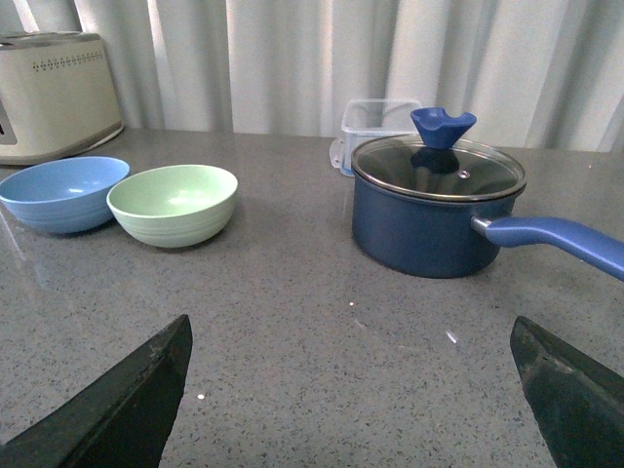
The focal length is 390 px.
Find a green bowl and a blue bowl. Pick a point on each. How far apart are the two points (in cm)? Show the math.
Green bowl: pixel (170, 205), depth ≈ 47.6 cm
Blue bowl: pixel (49, 202), depth ≈ 39.2 cm
Offset in the image plane ≈ 9.4 cm
Depth offset = 47.6 − 39.2 = 8.4 cm
Total distance = √(offset in the image plane² + depth offset²) = √(9.4² + 8.4²) = 12.6 cm
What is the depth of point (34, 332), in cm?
31.3
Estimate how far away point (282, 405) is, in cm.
25.7
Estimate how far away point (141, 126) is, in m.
0.845
